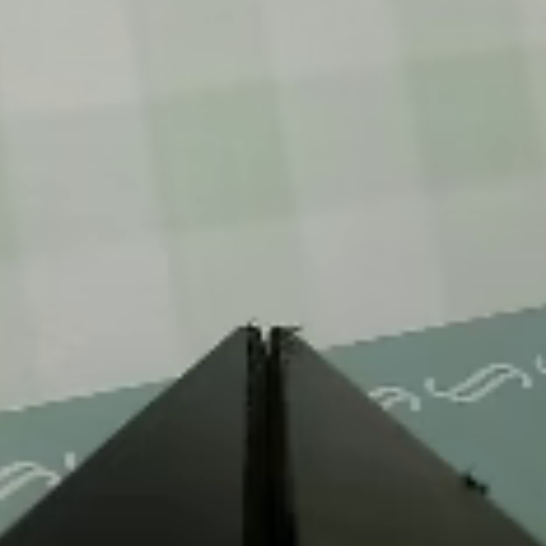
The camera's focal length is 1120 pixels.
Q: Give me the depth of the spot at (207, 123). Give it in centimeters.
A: 31.5 cm, roughly.
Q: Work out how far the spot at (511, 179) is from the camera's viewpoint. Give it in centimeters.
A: Somewhere near 33.4 cm.
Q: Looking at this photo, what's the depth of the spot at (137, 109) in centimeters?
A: Around 31.1 cm.
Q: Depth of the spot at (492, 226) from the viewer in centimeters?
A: Approximately 33.3 cm.
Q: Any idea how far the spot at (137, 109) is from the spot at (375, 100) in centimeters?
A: They're about 6.9 cm apart.
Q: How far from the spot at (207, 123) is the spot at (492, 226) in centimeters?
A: 9.0 cm or so.
